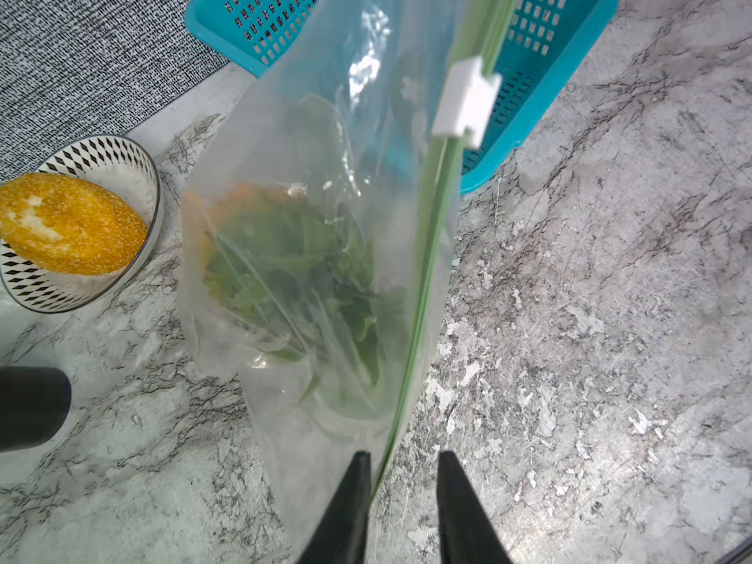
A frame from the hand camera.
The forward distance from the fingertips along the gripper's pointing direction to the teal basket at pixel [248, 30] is 366 mm.
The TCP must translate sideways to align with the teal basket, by 163 mm to the left.
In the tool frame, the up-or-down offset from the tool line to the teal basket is 168 mm up.
